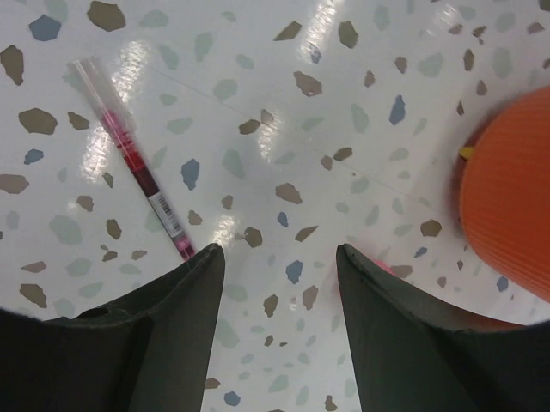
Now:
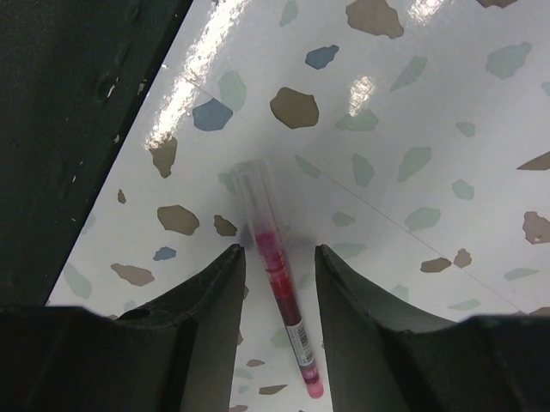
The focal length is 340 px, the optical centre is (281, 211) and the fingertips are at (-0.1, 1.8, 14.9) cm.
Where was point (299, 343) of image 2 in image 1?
[163, 213]
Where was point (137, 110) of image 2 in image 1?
out of view
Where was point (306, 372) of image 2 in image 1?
[178, 244]
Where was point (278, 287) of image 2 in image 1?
[129, 160]
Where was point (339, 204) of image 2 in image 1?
[161, 87]
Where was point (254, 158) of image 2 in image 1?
[87, 57]
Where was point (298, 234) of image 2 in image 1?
[138, 115]
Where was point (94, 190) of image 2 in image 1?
out of view
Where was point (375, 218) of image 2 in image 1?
[191, 95]
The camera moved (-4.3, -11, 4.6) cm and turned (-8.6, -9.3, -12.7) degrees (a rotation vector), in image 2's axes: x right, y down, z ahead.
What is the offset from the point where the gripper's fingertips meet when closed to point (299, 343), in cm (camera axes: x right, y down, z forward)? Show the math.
In image 1: (163, 213)
Lens distortion: small
Corrected for the turn = (163, 213) rotated by (8.6, 9.3, 12.7) degrees = (228, 143)
Disparity in y = 143 - 343 = -200 px
Pixels from centre = 143 - 211 = -68 px
Depth = (focal length · move down - pixels from centre · move ahead) / disparity = (340 · (-11) - (-68) · 4.6) / (-200) = (-3740 - (-312.8)) / (-200) = -3427.2 / (-200) = 17.1 cm
Right of the camera = (x - centre x) · depth / focal length = (299 - 281) · 17.1 / 340 = 0.9 cm
Down from the camera = (y - centre y) · depth / focal length = (343 - 211) · 17.1 / 340 = 6.6 cm
Offset = (right, down, depth) - fingertips = (0.9, 6.6, 17.1) - (-0.1, 1.8, 14.9) = (1.0, 4.8, 2.2) cm
Between the fingers? no
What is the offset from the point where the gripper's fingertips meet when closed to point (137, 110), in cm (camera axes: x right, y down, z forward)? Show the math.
In image 1: out of view, so can't triangulate
Estimated depth ≈ 13.0 cm
Right of the camera = (x - centre x) · depth / focal length = (137 - 281) · 13.0 / 340 = -5.5 cm
Down from the camera = (y - centre y) · depth / focal length = (110 - 211) · 13.0 / 340 = -3.9 cm
Offset = (right, down, depth) - fingertips = (-5.5, -3.9, 13.0) - (-0.1, 1.8, 14.9) = (-5.4, -5.7, -1.9) cm
Between the fingers? no
